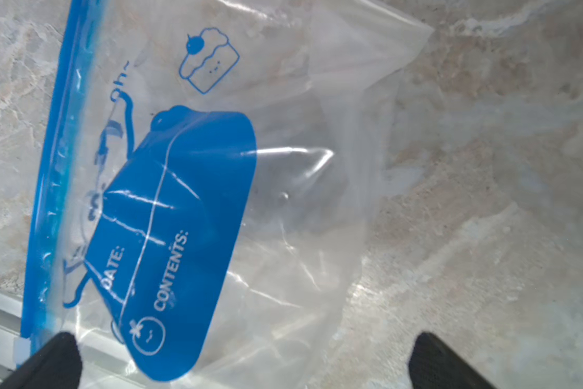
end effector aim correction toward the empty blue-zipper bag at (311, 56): 29 millimeters to the right and 51 millimeters up
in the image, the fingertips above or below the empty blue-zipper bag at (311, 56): below
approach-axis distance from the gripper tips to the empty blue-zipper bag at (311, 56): 108 millimeters
